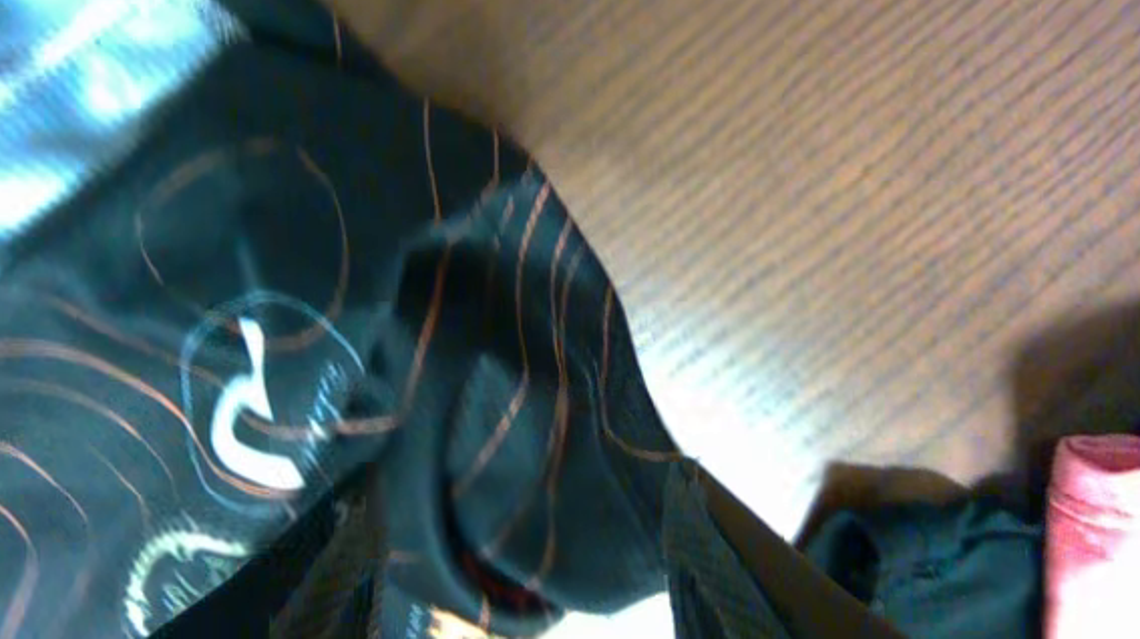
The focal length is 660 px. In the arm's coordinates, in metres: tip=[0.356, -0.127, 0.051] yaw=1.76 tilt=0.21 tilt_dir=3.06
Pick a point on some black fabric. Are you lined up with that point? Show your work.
Black fabric: pixel (935, 561)
Spot straight below the gripper: (508, 378)
Gap right in the picture ~ 0.108 m
Gap up in the picture ~ -0.052 m
Picture right, in the arm's axes = (cos(yaw), sin(yaw)) = (cos(1.76), sin(1.76)) = (-0.188, 0.982)
Picture up, in the arm's axes = (-sin(yaw), cos(yaw)) = (-0.982, -0.188)
Move = gap right * picture right + gap up * picture up = 0.108 * (-0.188, 0.982) + (-0.052) * (-0.982, -0.188) = (0.031, 0.116) m
Target = tip + move = (0.356, -0.127) + (0.031, 0.116) = (0.387, -0.011) m
Distance to move = sqrt(0.031**2 + 0.116**2) = 0.120 m
Lined up (within 0.02 m)? 0.120 >= 0.02, so no
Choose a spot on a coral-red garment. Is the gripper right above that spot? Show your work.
Coral-red garment: pixel (1110, 487)
Spot straight below the gripper: (508, 378)
Gap right in the picture ~ 0.134 m
Gap up in the picture ~ -0.023 m
Picture right, in the arm's axes = (cos(yaw), sin(yaw)) = (cos(1.76), sin(1.76)) = (-0.188, 0.982)
Picture up, in the arm's axes = (-sin(yaw), cos(yaw)) = (-0.982, -0.188)
Move = gap right * picture right + gap up * picture up = 0.134 * (-0.188, 0.982) + (-0.023) * (-0.982, -0.188) = (-0.003, 0.136) m
Target = tip + move = (0.356, -0.127) + (-0.003, 0.136) = (0.353, 0.009) m
Distance to move = sqrt((-0.003)**2 + 0.136**2) = 0.136 m
Lined up (within 0.02 m)? 0.136 >= 0.02, so no
